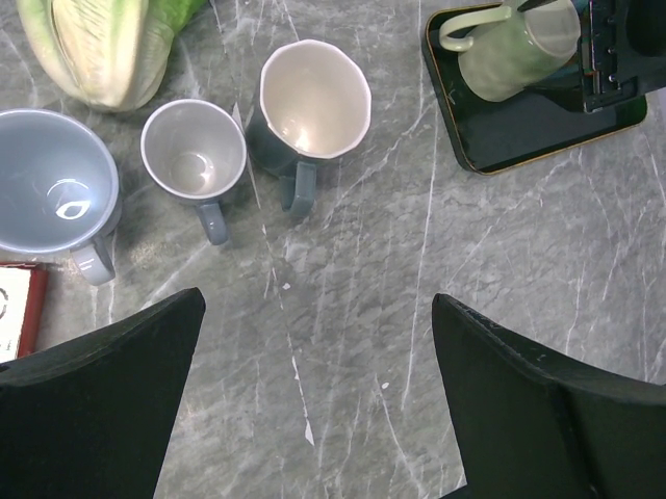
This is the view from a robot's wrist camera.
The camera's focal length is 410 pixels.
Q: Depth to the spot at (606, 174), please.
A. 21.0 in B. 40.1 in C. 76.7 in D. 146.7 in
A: A. 21.0 in
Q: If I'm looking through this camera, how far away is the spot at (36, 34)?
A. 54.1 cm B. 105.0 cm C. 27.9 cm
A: C. 27.9 cm
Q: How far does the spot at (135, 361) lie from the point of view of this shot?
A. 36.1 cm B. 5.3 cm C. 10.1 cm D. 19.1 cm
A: C. 10.1 cm
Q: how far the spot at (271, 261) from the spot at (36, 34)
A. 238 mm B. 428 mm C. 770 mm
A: A. 238 mm
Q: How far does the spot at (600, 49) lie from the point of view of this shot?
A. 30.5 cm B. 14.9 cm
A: A. 30.5 cm
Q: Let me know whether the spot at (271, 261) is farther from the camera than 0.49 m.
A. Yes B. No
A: B. No
